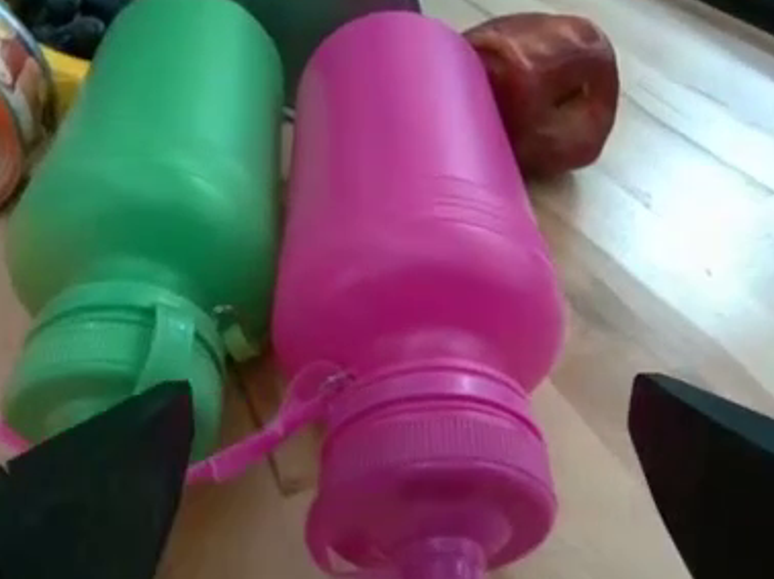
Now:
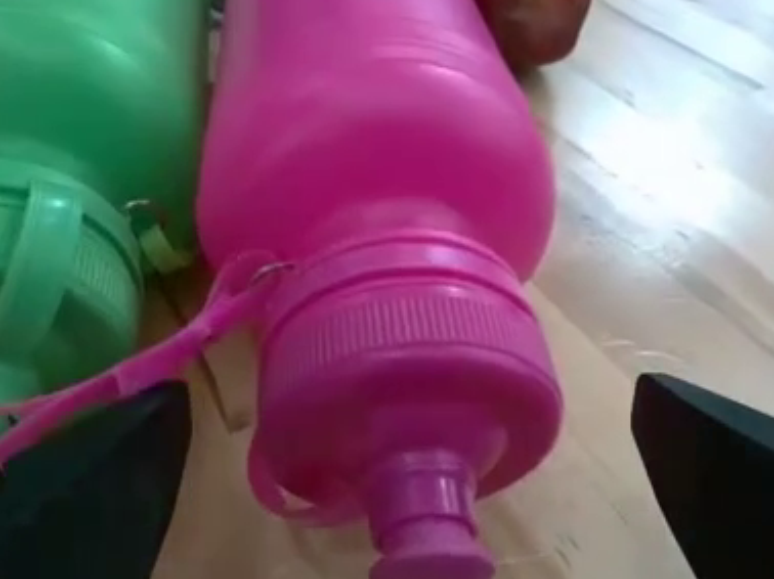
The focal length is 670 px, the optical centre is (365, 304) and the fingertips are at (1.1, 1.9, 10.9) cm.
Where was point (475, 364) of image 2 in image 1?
[489, 475]
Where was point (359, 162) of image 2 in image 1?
[404, 298]
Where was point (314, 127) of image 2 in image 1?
[370, 269]
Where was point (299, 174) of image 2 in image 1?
[355, 304]
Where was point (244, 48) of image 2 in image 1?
[311, 183]
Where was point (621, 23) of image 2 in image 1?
[647, 123]
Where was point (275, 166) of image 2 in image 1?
[338, 297]
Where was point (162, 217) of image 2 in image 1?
[241, 317]
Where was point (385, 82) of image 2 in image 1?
[426, 236]
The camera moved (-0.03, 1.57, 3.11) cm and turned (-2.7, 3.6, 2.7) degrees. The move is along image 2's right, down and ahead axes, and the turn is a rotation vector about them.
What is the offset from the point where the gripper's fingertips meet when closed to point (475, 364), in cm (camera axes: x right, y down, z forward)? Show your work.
Match in image 1: (489, 475)
Lens distortion: small
Corrected for the turn = (489, 475) rotated by (2.7, -3.6, -2.7) degrees = (452, 435)
Parallax in y = 435 - 364 = 71 px
Pixels from centre = 435 - 304 = 131 px
Depth = (focal length * move down - pixels from centre * move ahead) / parallax = (670 * 1.57 - 131 * 3.11) / 71 = (1051.9 - 407.41) / 71 = 644.49 / 71 = 9.1 cm
Right of the camera = (x - centre x) * depth / focal length = (475 - 365) * 9.1 / 670 = 1.5 cm
Down from the camera = (y - centre y) * depth / focal length = (364 - 304) * 9.1 / 670 = 0.8 cm
Offset = (right, down, depth) - fingertips = (1.5, 0.8, 9.1) - (1.1, 1.9, 10.9) = (0.4, -1.1, -1.8) cm
Would closing now pinch that exact spot? maybe
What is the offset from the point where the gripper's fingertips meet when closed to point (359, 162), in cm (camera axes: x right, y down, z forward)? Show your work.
Match in image 1: (404, 298)
Lens distortion: small
Corrected for the turn = (404, 298) rotated by (2.7, -3.6, -2.7) degrees = (361, 266)
Parallax in y = 266 - 162 = 104 px
Pixels from centre = 266 - 304 = -38 px
Depth = (focal length * move down - pixels from centre * move ahead) / parallax = (670 * 1.57 - (-38) * 3.11) / 104 = (1051.9 - (-118.18)) / 104 = 1170.08 / 104 = 11.3 cm
Right of the camera = (x - centre x) * depth / focal length = (359 - 365) * 11.3 / 670 = -0.1 cm
Down from the camera = (y - centre y) * depth / focal length = (162 - 304) * 11.3 / 670 = -2.4 cm
Offset = (right, down, depth) - fingertips = (-0.1, -2.4, 11.3) - (1.1, 1.9, 10.9) = (-1.2, -4.3, 0.4) cm
Would closing now pinch that exact spot? no
